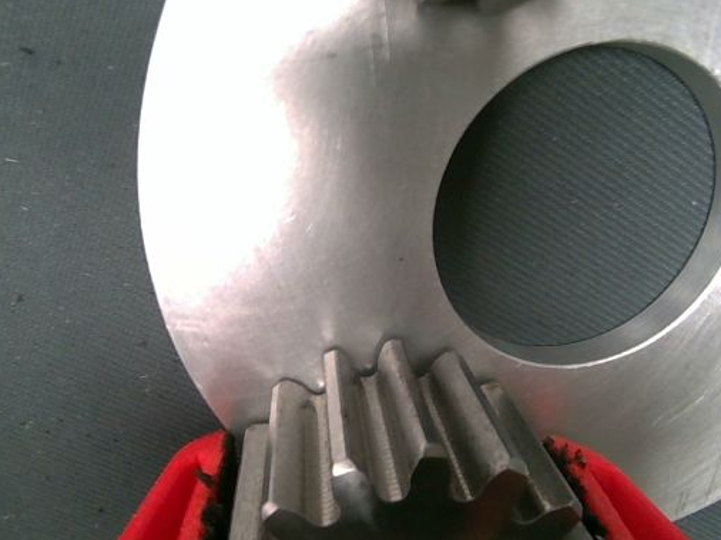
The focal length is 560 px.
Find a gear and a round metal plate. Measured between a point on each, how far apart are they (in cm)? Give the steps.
Gear: pixel (408, 520), depth ~ 6.9 cm
Round metal plate: pixel (314, 100), depth ~ 7.5 cm
Offset in the image plane ~ 5.6 cm
Depth offset = 7.5 - 6.9 = 0.6 cm
Straight-line distance = sqrt(offset in the image plane**2 + depth offset**2) = sqrt(5.6**2 + 0.6**2) = 5.6 cm
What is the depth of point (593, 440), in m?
0.101
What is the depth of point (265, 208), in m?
0.080
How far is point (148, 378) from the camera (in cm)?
9.7
